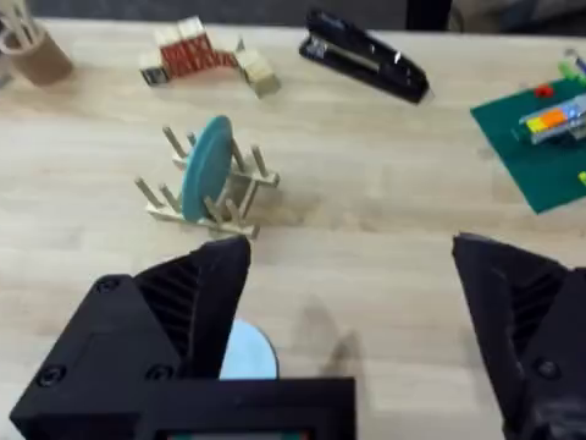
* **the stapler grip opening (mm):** 56
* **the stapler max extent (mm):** 168
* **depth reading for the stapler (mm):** 562
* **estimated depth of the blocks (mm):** 585
